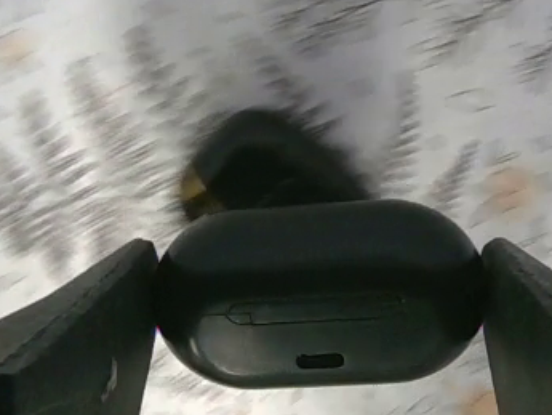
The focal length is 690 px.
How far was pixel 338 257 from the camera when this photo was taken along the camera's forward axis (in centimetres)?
12.8

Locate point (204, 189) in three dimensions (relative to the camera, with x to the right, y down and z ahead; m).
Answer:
(-0.019, -0.005, 0.187)

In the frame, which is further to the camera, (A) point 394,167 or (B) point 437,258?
(A) point 394,167

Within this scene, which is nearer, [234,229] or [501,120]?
[234,229]

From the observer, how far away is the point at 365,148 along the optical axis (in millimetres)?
192

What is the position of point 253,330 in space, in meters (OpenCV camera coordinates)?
(-0.004, 0.023, 0.132)

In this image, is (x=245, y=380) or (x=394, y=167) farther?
(x=394, y=167)

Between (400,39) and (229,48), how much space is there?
0.148 feet

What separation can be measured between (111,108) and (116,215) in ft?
0.11

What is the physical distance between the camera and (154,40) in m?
0.18

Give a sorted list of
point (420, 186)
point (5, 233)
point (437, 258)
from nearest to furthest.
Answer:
point (437, 258) → point (420, 186) → point (5, 233)

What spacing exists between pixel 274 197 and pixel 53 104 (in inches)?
2.67

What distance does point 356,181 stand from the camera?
197mm

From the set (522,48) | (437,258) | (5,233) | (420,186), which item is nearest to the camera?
(437,258)

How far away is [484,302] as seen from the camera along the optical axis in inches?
5.27

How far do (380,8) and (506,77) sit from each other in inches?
1.52

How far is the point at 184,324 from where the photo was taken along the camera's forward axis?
0.13 meters

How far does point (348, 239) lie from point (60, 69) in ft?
0.34

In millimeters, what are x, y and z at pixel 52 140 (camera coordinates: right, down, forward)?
(-63, -19, 200)

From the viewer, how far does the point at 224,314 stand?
131mm

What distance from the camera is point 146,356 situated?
0.436 feet

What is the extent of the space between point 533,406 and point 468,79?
0.10 metres

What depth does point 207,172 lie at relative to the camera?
0.606 ft
